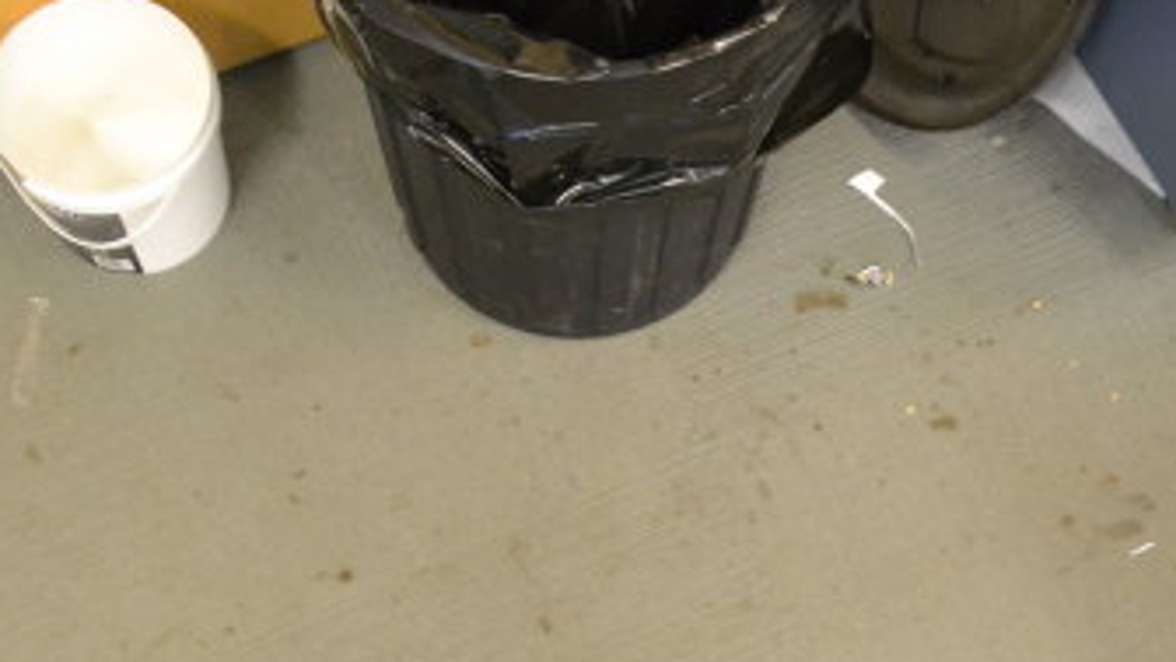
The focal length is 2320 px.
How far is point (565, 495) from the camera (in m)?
2.375
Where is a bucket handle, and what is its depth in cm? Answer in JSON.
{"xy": [64, 232], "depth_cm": 232.1}
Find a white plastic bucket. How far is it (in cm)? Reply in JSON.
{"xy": [110, 131], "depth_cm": 229.0}
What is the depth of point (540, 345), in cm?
242.8
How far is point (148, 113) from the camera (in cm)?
229.1
